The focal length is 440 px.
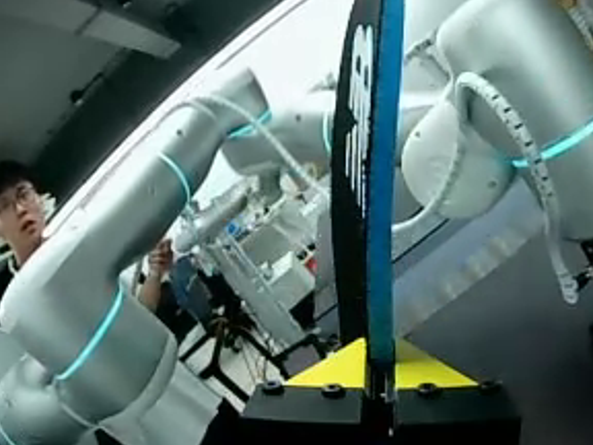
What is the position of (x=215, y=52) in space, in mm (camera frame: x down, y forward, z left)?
(-1849, 4520, 965)

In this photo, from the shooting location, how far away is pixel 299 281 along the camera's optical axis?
2769 millimetres

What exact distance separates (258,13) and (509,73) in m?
4.715

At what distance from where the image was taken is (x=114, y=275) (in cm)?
42.4

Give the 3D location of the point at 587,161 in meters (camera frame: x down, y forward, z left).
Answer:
(-0.037, 0.230, -0.185)

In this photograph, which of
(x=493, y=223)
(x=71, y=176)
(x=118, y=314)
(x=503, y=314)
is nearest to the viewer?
(x=118, y=314)

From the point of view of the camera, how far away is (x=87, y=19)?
9.129 ft

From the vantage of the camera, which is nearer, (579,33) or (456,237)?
(579,33)

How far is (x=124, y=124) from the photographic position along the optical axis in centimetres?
480.7

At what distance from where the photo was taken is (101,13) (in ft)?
9.379

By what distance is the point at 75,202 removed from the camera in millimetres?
5050

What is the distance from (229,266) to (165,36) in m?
3.098

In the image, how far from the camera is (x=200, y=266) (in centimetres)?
222.2

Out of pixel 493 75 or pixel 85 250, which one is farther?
pixel 85 250

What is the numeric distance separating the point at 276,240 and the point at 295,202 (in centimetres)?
43.5

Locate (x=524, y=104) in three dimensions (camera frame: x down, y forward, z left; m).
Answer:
(-0.075, 0.240, -0.143)

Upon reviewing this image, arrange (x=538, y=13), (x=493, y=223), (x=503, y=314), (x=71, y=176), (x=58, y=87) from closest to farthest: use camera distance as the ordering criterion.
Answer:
(x=538, y=13)
(x=503, y=314)
(x=493, y=223)
(x=58, y=87)
(x=71, y=176)

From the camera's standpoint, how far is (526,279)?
737mm

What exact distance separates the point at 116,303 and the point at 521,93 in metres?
0.400

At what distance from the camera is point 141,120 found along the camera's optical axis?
4.772 metres

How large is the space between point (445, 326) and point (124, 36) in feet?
12.369

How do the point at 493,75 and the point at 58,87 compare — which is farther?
the point at 58,87

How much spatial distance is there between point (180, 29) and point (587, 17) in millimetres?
4133
